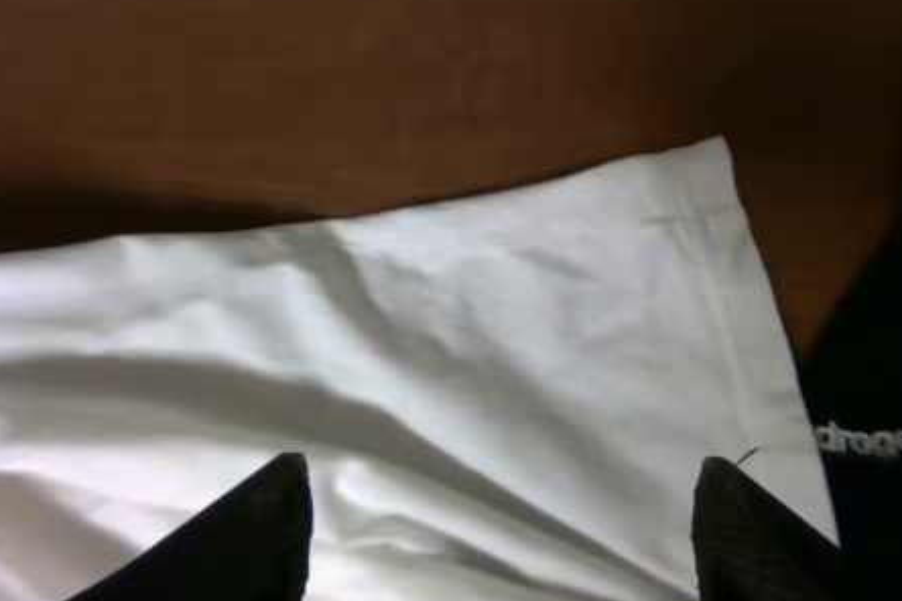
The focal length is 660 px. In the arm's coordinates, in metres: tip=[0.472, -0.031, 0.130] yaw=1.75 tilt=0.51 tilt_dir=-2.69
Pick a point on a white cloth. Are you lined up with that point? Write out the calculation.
White cloth: at (506, 350)
Where the gripper would land: (564, 391)
Error right in the picture: about -0.021 m
Error up in the picture: about 0.014 m
Picture right, in the arm's axes = (cos(yaw), sin(yaw)) = (cos(1.75), sin(1.75)) = (-0.178, 0.984)
Picture up, in the arm's axes = (-sin(yaw), cos(yaw)) = (-0.984, -0.178)
Move = error right * picture right + error up * picture up = -0.021 * (-0.178, 0.984) + 0.014 * (-0.984, -0.178) = (-0.010, -0.023) m
Goal = tip + move = (0.472, -0.031) + (-0.010, -0.023) = (0.462, -0.054) m
Length of the move = sqrt((-0.010)^2 + (-0.023)^2) = 0.025 m
Lined up (within 0.02 m)? 0.025 >= 0.02, so no
